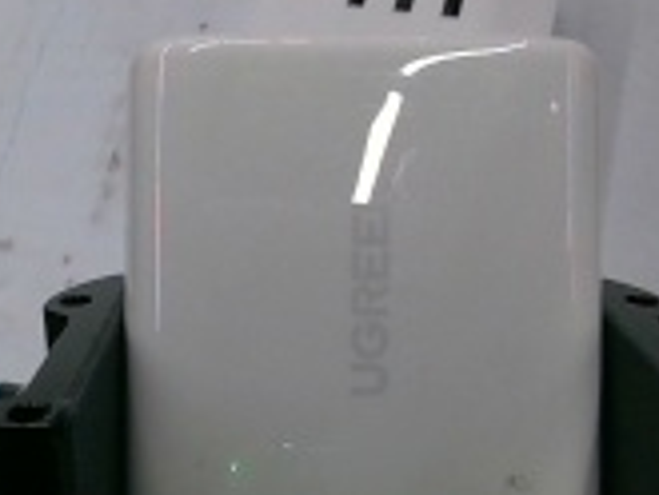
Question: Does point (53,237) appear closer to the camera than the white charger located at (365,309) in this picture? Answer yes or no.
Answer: No.

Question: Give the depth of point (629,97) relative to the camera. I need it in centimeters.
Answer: 27.8cm.

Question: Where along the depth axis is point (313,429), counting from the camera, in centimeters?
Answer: 7.5cm.

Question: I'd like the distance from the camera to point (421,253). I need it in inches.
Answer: 3.0in.

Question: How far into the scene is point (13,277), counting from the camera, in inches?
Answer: 10.6in.

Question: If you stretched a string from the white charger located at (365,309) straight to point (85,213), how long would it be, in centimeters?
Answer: 21.9cm.

